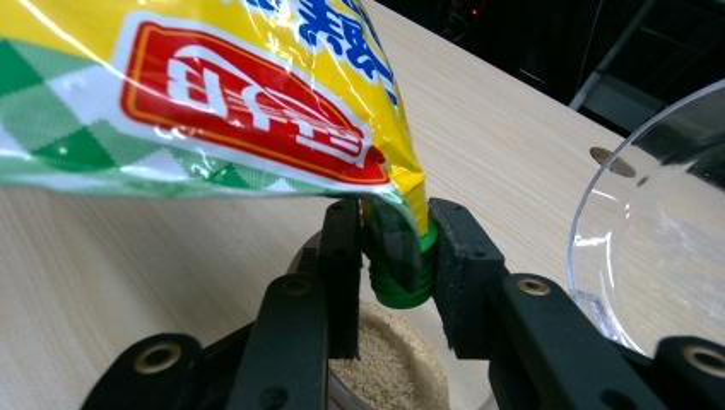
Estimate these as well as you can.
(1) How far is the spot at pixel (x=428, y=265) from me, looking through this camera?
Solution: 9.3 cm.
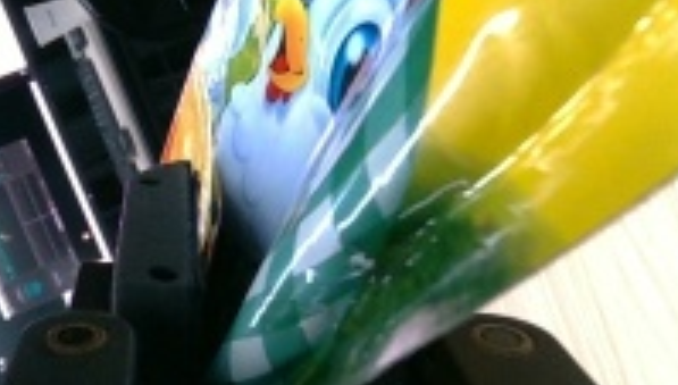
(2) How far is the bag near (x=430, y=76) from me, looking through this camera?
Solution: 6.1 cm.
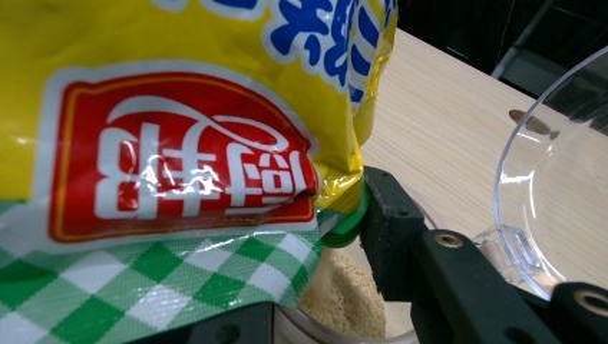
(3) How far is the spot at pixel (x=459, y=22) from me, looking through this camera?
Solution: 165.5 cm.
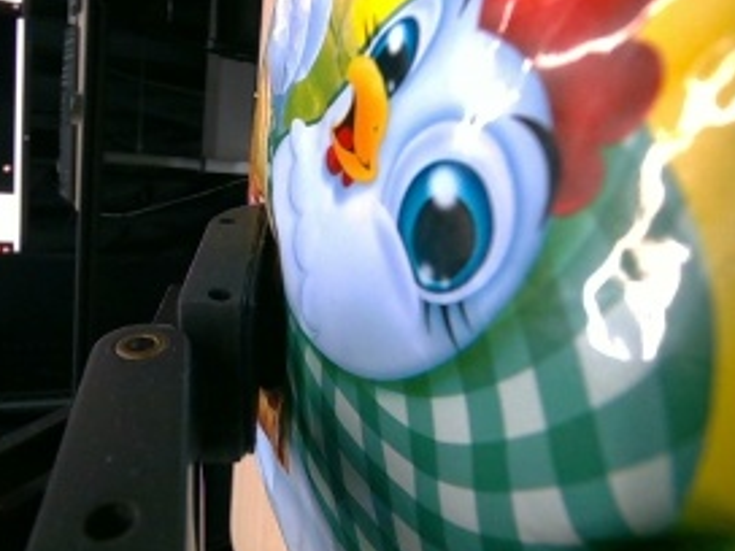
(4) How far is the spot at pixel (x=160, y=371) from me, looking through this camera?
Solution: 7.6 cm.
